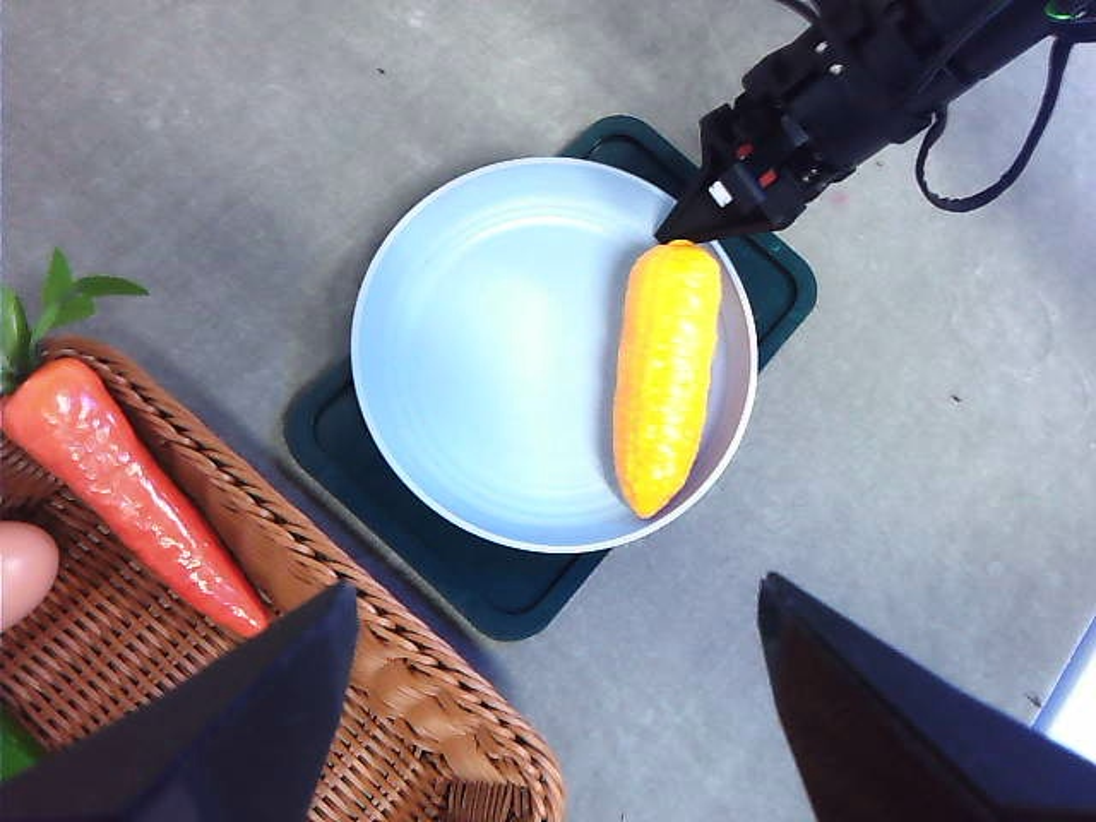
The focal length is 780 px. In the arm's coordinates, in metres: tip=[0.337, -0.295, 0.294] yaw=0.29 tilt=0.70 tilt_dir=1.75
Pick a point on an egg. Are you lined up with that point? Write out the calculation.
Egg: pixel (28, 548)
Going straight down, the gripper lands at: (514, 657)
Error right in the picture ≈ -0.201 m
Error up in the picture ≈ 0.040 m
Picture right, in the arm's axes = (cos(yaw), sin(yaw)) = (cos(0.29), sin(0.29)) = (0.958, 0.286)
Picture up, in the arm's axes = (-sin(yaw), cos(yaw)) = (-0.286, 0.958)
Move = error right · picture right + error up · picture up = -0.201 · (0.958, 0.286) + 0.040 · (-0.286, 0.958) = (-0.204, -0.019) m
Target = tip + move = (0.337, -0.295) + (-0.204, -0.019) = (0.133, -0.314) m
Length of the move = √((-0.204)² + (-0.019)²) = 0.205 m
Lined up (within 0.02 m)? 0.205 ≥ 0.02, so no
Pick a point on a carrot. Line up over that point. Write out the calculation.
Carrot: pixel (59, 410)
Going straight down, the gripper lands at: (514, 657)
Error right in the picture ≈ -0.177 m
Error up in the picture ≈ 0.086 m
Picture right, in the arm's axes = (cos(yaw), sin(yaw)) = (cos(0.29), sin(0.29)) = (0.958, 0.286)
Picture up, in the arm's axes = (-sin(yaw), cos(yaw)) = (-0.286, 0.958)
Move = error right · picture right + error up · picture up = -0.177 · (0.958, 0.286) + 0.086 · (-0.286, 0.958) = (-0.194, 0.032) m
Target = tip + move = (0.337, -0.295) + (-0.194, 0.032) = (0.143, -0.263) m
Length of the move = √((-0.194)² + 0.032²) = 0.197 m
Lined up before the move (within 0.02 m)? 0.197 ≥ 0.02, so no
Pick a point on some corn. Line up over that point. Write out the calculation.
Corn: pixel (675, 283)
Going straight down, the gripper lands at: (514, 657)
Error right in the picture ≈ 0.075 m
Error up in the picture ≈ 0.176 m
Picture right, in the arm's axes = (cos(yaw), sin(yaw)) = (cos(0.29), sin(0.29)) = (0.958, 0.286)
Picture up, in the arm's axes = (-sin(yaw), cos(yaw)) = (-0.286, 0.958)
Move = error right · picture right + error up · picture up = 0.075 · (0.958, 0.286) + 0.176 · (-0.286, 0.958) = (0.022, 0.190) m
Target = tip + move = (0.337, -0.295) + (0.022, 0.190) = (0.359, -0.105) m
Length of the move = √(0.022² + 0.190²) = 0.191 m
Lined up before the move (within 0.02 m)? 0.191 ≥ 0.02, so no
